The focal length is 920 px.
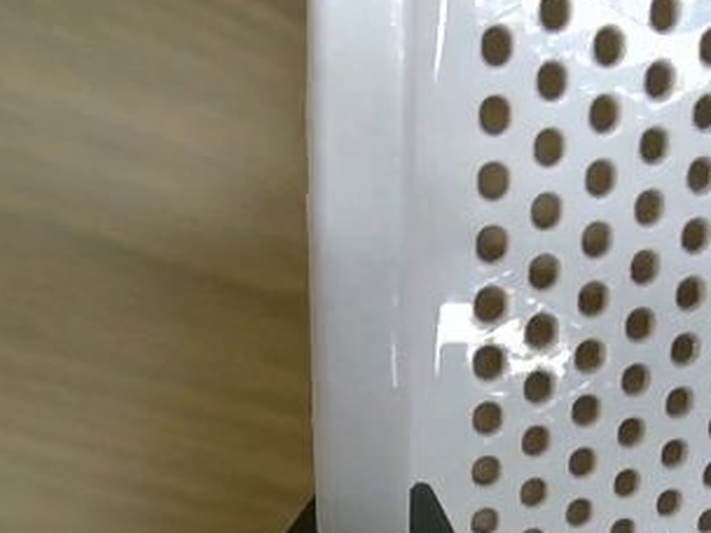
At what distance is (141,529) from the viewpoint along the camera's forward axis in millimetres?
208

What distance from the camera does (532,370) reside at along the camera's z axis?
19.3 cm

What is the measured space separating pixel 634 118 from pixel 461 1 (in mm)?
42

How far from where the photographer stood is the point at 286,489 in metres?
0.211

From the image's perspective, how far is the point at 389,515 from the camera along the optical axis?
9.9 centimetres

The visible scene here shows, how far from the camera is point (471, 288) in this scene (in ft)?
0.616

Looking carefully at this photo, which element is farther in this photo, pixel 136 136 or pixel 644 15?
pixel 136 136

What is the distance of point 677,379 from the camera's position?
19.6 centimetres

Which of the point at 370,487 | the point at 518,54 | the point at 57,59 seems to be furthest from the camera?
the point at 57,59

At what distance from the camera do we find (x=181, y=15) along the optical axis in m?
0.204

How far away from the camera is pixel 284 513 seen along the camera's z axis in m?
0.211

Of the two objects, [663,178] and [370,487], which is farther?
[663,178]

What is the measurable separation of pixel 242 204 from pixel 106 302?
1.44 inches

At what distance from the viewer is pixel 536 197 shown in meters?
0.188

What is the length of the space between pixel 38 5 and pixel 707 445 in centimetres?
17.2

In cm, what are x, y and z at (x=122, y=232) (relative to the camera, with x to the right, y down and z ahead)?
(-5.0, -0.7, 20.5)

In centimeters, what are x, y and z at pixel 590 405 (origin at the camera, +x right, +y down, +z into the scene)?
(5.2, 3.0, 19.6)

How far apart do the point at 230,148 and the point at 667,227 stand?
0.095 m

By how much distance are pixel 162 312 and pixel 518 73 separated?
0.300ft

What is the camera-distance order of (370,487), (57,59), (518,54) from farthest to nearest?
(57,59)
(518,54)
(370,487)

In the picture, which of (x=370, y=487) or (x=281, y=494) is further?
(x=281, y=494)

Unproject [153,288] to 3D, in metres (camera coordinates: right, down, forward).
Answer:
(-0.044, 0.005, 0.206)

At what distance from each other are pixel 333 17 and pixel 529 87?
9.8 cm
